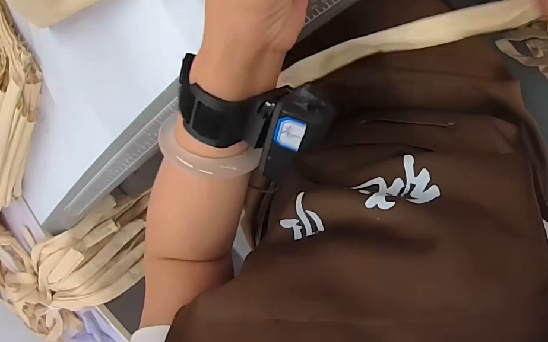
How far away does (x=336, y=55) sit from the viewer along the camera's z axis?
11.80 inches

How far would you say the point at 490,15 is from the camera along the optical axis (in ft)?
0.62

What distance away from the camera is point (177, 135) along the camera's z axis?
245mm

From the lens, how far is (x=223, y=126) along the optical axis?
0.21 m

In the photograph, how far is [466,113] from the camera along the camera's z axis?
1.134 feet

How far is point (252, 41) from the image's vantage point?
179 millimetres

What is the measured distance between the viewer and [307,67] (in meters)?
0.32

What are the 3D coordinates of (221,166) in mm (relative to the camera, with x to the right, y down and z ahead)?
(-37, -3, 259)

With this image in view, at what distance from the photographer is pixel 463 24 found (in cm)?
20.6

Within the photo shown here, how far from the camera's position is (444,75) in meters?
0.37
